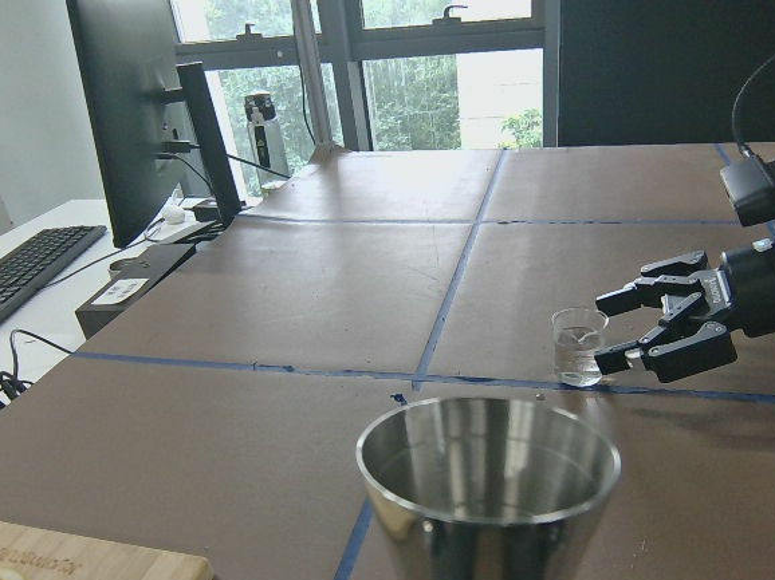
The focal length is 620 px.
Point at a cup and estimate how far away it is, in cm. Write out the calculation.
Position in the image: (570, 351)
Edges: (554, 346), (602, 346)
Size in pixels = 602 - 554 = 48 px
Actual size ~ 4.2 cm
Distance from the camera = focal length * actual size / size in pixels = 620 * 4.2 / 48 = 54.2 cm
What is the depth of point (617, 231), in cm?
86.9
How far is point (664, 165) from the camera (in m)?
1.096
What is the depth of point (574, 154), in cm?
119.6
